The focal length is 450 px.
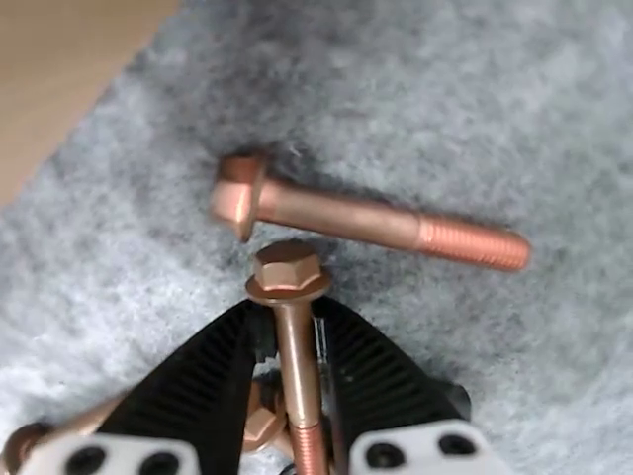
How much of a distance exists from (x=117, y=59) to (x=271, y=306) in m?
0.062

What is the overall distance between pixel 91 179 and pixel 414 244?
76 mm

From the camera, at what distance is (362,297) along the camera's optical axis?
122 millimetres

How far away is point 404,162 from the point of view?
0.339 ft

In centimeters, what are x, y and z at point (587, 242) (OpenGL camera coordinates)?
(7.3, -0.3, -11.6)

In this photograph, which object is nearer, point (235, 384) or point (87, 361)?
point (235, 384)

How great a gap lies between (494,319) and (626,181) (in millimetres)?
48

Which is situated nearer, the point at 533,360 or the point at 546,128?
the point at 546,128

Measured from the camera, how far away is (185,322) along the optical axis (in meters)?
0.124

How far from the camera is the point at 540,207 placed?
0.361ft

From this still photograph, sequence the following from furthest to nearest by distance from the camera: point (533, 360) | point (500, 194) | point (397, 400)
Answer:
point (533, 360) → point (500, 194) → point (397, 400)

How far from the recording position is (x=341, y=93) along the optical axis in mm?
95

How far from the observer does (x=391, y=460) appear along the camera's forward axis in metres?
0.076

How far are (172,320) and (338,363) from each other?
0.051 meters

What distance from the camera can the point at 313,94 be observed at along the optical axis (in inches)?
3.75

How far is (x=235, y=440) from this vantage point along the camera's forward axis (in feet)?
0.298

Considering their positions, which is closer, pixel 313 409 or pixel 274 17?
pixel 274 17

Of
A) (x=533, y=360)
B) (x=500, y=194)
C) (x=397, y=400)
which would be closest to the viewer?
(x=397, y=400)

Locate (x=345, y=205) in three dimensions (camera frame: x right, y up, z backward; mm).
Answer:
(10, 6, -102)

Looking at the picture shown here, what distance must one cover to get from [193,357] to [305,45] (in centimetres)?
7.1

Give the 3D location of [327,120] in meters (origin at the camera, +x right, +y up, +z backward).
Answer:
(0.005, 0.024, -0.098)

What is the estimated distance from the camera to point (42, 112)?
3.75 inches
